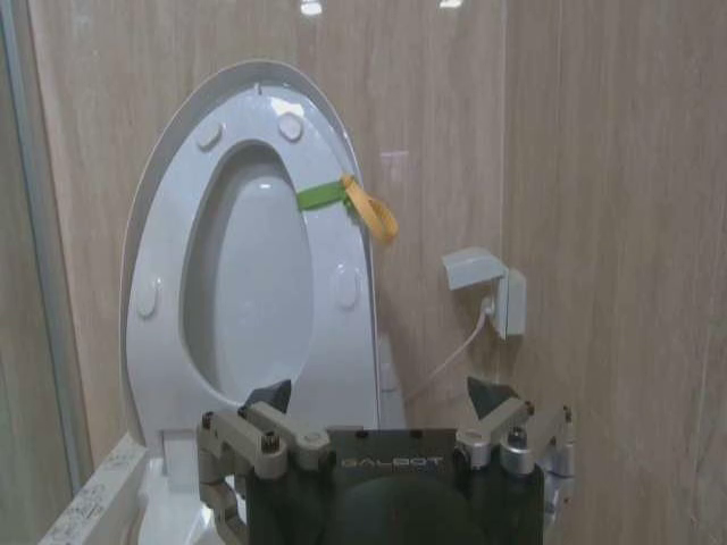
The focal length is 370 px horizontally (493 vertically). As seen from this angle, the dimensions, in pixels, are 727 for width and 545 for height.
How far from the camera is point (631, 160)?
0.411 m

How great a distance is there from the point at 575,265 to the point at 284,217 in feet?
1.458

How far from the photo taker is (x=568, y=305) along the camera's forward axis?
21.73 inches

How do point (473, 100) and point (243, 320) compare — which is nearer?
point (243, 320)

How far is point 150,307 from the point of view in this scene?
0.530m

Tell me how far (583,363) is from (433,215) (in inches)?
16.73

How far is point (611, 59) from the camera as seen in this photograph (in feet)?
1.455

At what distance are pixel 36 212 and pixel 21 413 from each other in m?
0.349

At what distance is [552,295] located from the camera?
601 mm

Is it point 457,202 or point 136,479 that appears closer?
point 136,479

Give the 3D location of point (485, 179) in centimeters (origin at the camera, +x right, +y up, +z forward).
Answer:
(27.4, 17.2, 83.6)

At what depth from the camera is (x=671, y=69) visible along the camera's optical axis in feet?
1.161

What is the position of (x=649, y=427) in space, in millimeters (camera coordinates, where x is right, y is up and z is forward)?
(303, -119, 385)

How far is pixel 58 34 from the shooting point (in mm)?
824

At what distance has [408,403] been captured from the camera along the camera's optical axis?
2.950 feet

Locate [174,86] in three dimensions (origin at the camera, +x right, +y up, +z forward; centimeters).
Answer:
(-43.8, 33.0, 82.4)

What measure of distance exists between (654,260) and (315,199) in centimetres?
41.4

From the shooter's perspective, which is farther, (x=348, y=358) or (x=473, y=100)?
(x=473, y=100)

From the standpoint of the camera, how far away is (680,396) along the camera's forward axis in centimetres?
34.4

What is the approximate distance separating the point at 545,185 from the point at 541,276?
0.389 feet

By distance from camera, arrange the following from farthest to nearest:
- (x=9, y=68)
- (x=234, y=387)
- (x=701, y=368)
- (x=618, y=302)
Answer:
(x=9, y=68), (x=234, y=387), (x=618, y=302), (x=701, y=368)

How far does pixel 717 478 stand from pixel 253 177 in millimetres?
612

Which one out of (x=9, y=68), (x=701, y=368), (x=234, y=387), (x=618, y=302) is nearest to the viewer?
(x=701, y=368)
